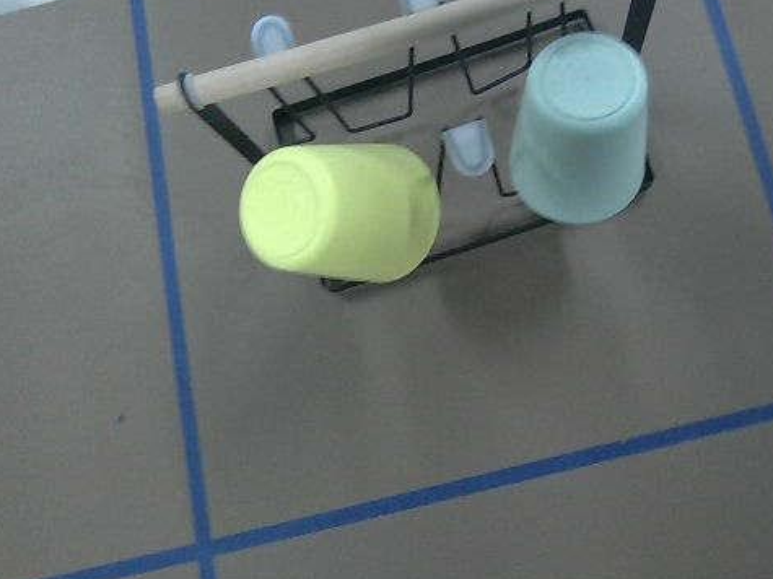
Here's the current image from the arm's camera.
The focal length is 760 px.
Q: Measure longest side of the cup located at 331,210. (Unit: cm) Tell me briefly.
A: Roughly 10.4 centimeters.
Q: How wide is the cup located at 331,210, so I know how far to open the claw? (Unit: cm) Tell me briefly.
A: I'd estimate 6.5 centimeters.
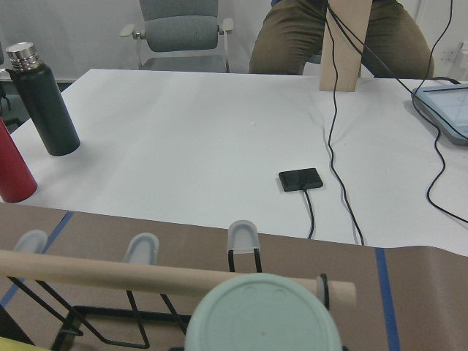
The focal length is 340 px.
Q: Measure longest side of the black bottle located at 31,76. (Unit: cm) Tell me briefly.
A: Roughly 23.2 centimeters.
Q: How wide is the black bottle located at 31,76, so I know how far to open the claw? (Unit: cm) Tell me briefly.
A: I'd estimate 6.9 centimeters.
